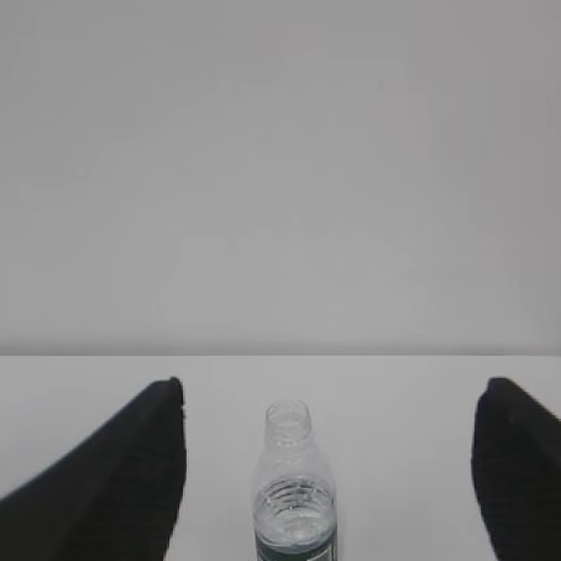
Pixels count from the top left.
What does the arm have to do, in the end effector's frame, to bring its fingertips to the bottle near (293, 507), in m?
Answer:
Move 0.018 m to the left, 0.244 m down and 0.214 m forward.
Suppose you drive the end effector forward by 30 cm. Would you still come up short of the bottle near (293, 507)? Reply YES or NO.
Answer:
NO
